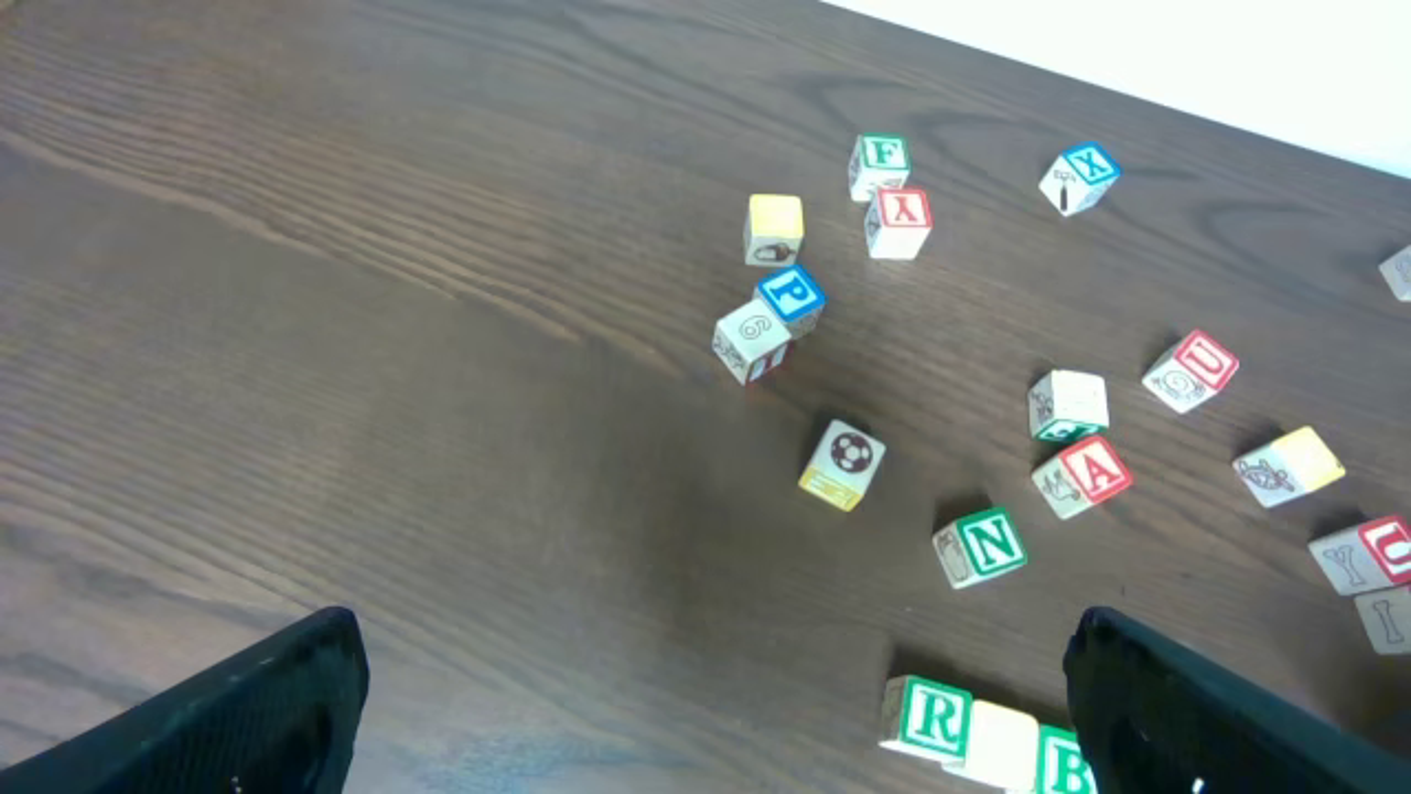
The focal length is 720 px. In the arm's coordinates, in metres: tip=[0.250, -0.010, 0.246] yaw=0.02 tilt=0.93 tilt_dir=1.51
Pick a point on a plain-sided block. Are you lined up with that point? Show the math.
Plain-sided block: pixel (1065, 395)
Going straight down, the gripper lands at: (642, 726)
Offset right in the picture ≈ 0.217 m
Offset up in the picture ≈ 0.163 m
Picture right, in the arm's axes = (cos(yaw), sin(yaw)) = (cos(0.02), sin(0.02)) = (1.000, 0.020)
Picture up, in the arm's axes = (-sin(yaw), cos(yaw)) = (-0.020, 1.000)
Move = offset right × picture right + offset up × picture up = 0.217 × (1.000, 0.020) + 0.163 × (-0.020, 1.000) = (0.214, 0.167) m
Target = tip + move = (0.250, -0.010) + (0.214, 0.167) = (0.464, 0.157) m
Distance to move = √(0.214² + 0.167²) = 0.271 m
Lined up (within 0.02 m)? 0.271 ≥ 0.02, so no
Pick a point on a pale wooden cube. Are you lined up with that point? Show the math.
Pale wooden cube: pixel (849, 453)
Going straight down, the gripper lands at: (642, 726)
Offset right in the picture ≈ 0.096 m
Offset up in the picture ≈ 0.124 m
Picture right, in the arm's axes = (cos(yaw), sin(yaw)) = (cos(0.02), sin(0.02)) = (1.000, 0.020)
Picture up, in the arm's axes = (-sin(yaw), cos(yaw)) = (-0.020, 1.000)
Move = offset right × picture right + offset up × picture up = 0.096 × (1.000, 0.020) + 0.124 × (-0.020, 1.000) = (0.094, 0.126) m
Target = tip + move = (0.250, -0.010) + (0.094, 0.126) = (0.344, 0.116) m
Distance to move = √(0.094² + 0.126²) = 0.157 m
Lined up (within 0.02 m)? 0.157 ≥ 0.02, so no
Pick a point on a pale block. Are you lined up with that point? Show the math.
Pale block: pixel (752, 338)
Going straight down, the gripper lands at: (642, 726)
Offset right in the picture ≈ 0.048 m
Offset up in the picture ≈ 0.187 m
Picture right, in the arm's axes = (cos(yaw), sin(yaw)) = (cos(0.02), sin(0.02)) = (1.000, 0.020)
Picture up, in the arm's axes = (-sin(yaw), cos(yaw)) = (-0.020, 1.000)
Move = offset right × picture right + offset up × picture up = 0.048 × (1.000, 0.020) + 0.187 × (-0.020, 1.000) = (0.044, 0.188) m
Target = tip + move = (0.250, -0.010) + (0.044, 0.188) = (0.294, 0.178) m
Distance to move = √(0.044² + 0.188²) = 0.193 m
Lined up (within 0.02 m)? 0.193 ≥ 0.02, so no
